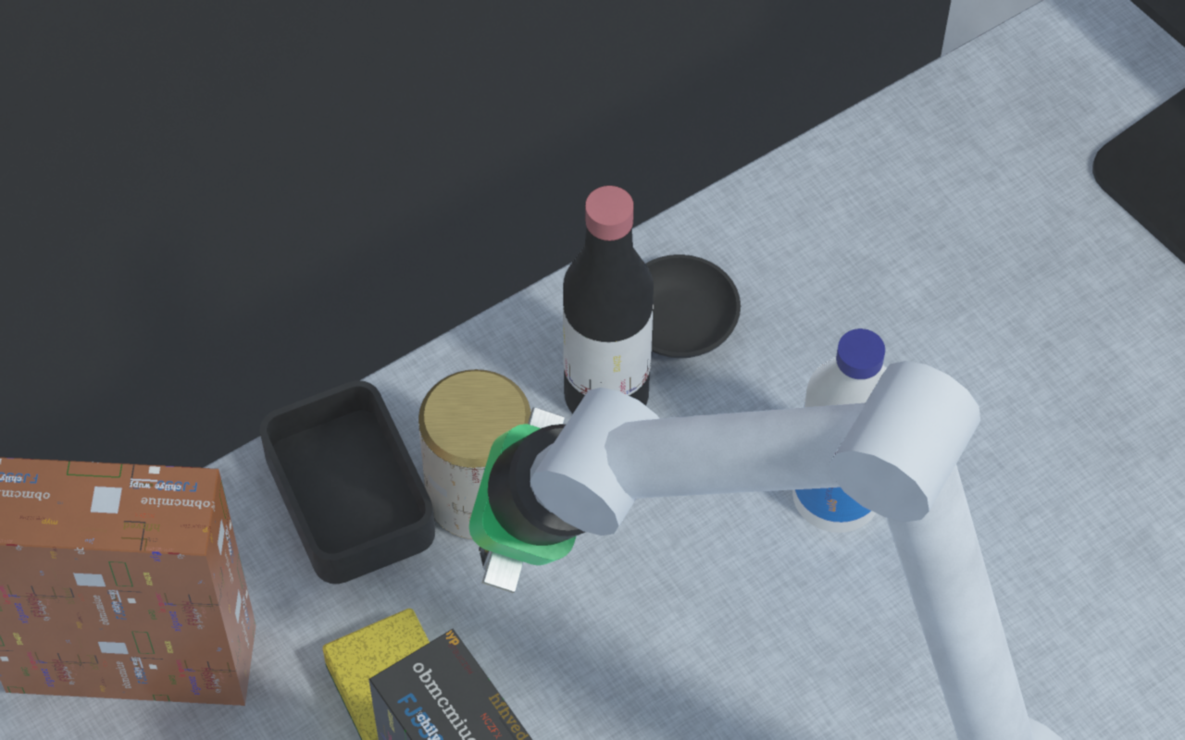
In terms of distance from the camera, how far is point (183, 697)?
1758 millimetres

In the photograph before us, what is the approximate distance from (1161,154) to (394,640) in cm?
68.4

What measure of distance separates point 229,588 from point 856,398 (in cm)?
41.2

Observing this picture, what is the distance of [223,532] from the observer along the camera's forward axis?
5.375 feet

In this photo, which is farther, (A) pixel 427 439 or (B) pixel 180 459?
(B) pixel 180 459

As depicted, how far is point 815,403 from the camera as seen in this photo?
5.653ft

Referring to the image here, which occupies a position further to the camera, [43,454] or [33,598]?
[43,454]

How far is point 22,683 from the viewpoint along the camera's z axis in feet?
5.749

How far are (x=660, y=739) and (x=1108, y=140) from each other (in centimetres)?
59.1

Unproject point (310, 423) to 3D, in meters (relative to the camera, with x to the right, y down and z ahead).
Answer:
(-0.196, 0.037, 1.864)

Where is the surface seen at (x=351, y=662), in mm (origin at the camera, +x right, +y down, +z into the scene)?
(-157, 191, 1748)

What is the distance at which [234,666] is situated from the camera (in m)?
1.711

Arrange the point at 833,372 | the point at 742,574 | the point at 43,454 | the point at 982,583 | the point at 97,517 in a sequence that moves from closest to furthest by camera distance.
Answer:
the point at 982,583
the point at 97,517
the point at 833,372
the point at 742,574
the point at 43,454

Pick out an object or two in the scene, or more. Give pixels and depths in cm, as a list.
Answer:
- can [464,438]: 174.2 cm
- tray [347,482]: 184.7 cm

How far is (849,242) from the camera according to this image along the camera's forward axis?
1955 mm

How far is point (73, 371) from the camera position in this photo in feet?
7.623

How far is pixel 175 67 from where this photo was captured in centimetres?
209.0

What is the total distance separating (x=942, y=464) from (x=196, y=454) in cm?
134.5
